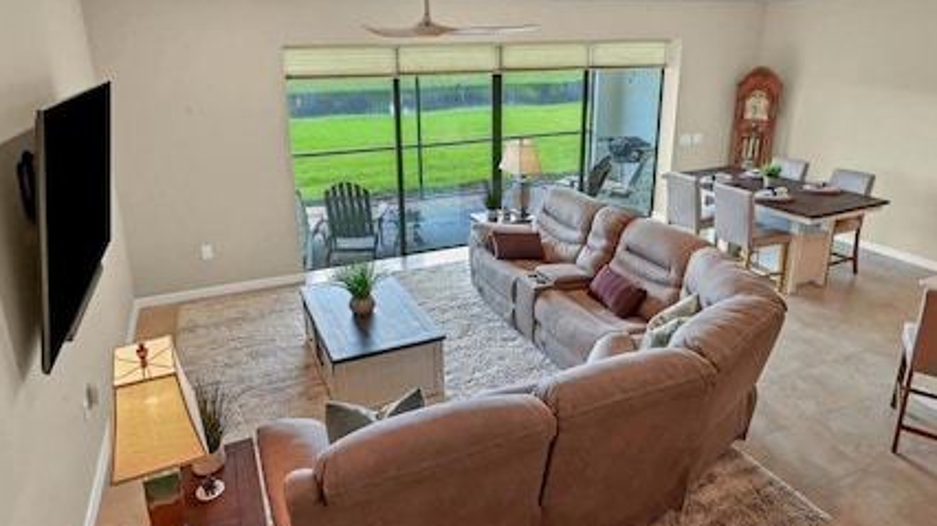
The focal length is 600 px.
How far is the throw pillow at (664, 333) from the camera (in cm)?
299.9
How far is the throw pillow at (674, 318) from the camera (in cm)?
320.4
